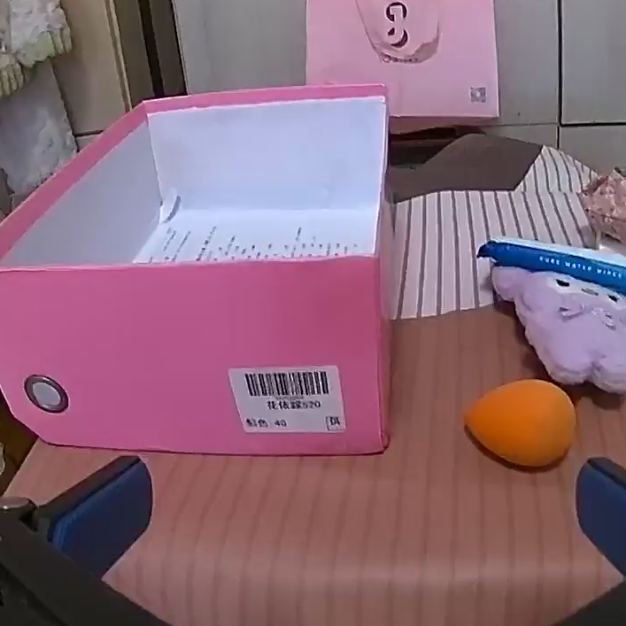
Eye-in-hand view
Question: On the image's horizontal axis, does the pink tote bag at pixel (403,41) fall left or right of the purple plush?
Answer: left

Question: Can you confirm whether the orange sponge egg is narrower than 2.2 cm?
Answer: no

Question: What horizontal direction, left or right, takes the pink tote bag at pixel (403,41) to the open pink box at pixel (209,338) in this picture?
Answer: left

